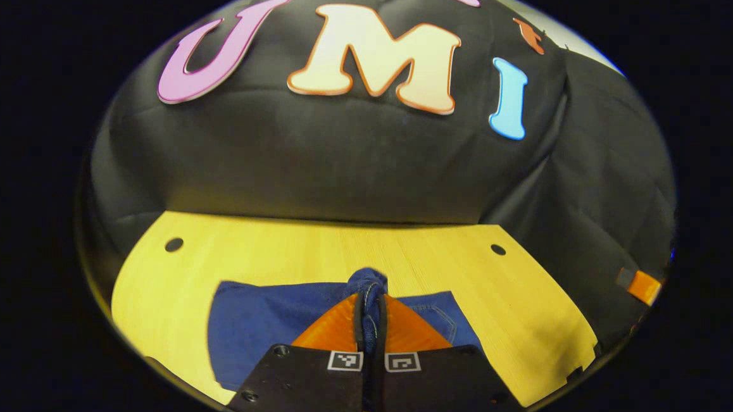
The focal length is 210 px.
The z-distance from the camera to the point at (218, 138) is 270 mm.
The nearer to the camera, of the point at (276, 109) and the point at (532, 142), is the point at (276, 109).
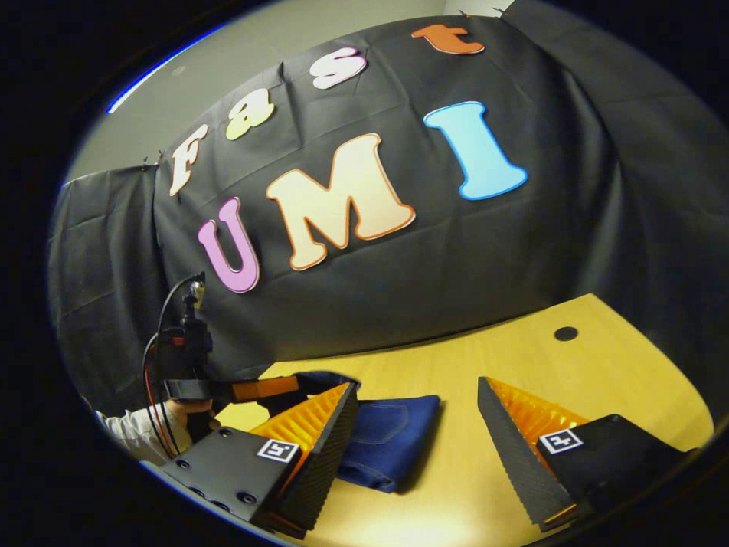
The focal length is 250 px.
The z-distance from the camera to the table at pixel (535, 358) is 367 mm.
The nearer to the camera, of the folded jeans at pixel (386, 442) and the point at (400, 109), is the folded jeans at pixel (386, 442).
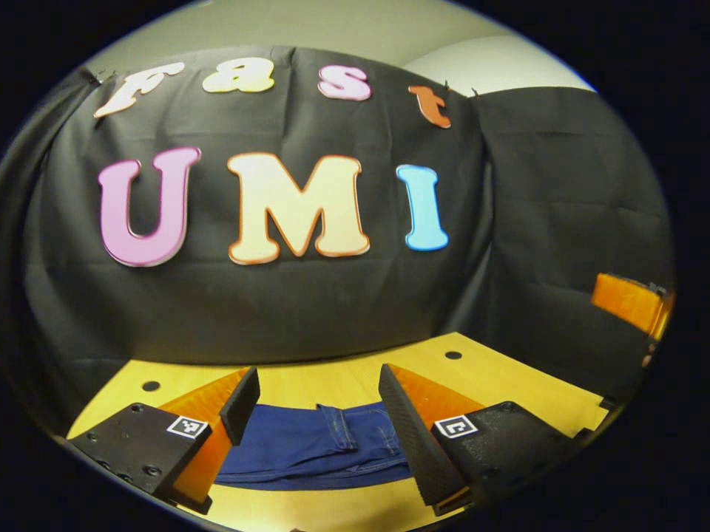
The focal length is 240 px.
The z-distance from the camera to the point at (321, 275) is 516 mm.
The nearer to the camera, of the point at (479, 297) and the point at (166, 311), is the point at (166, 311).
